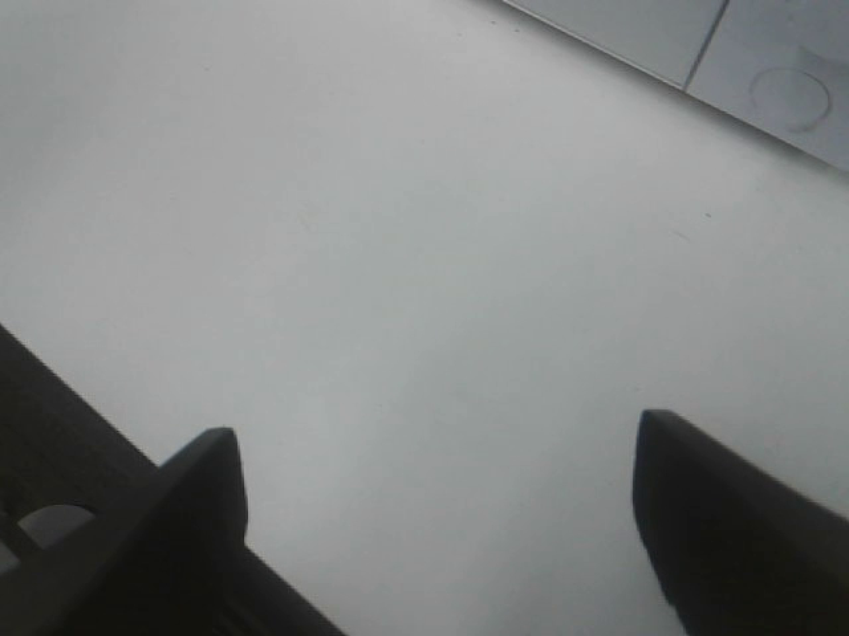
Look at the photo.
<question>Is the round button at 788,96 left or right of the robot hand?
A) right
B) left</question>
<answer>A</answer>
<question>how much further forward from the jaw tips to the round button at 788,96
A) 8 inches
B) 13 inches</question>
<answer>A</answer>
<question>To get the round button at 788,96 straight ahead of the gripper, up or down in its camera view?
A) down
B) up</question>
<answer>B</answer>
